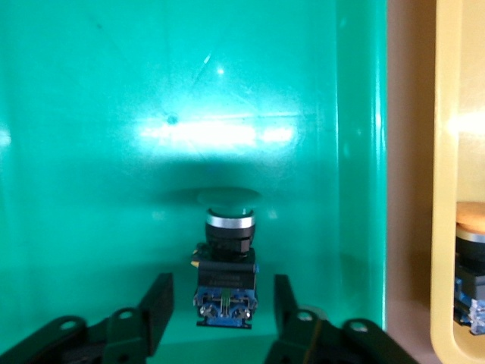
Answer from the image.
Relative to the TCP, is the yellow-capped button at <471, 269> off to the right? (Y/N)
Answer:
Y
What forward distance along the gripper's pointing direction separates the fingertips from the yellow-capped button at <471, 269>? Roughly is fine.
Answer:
2 centimeters
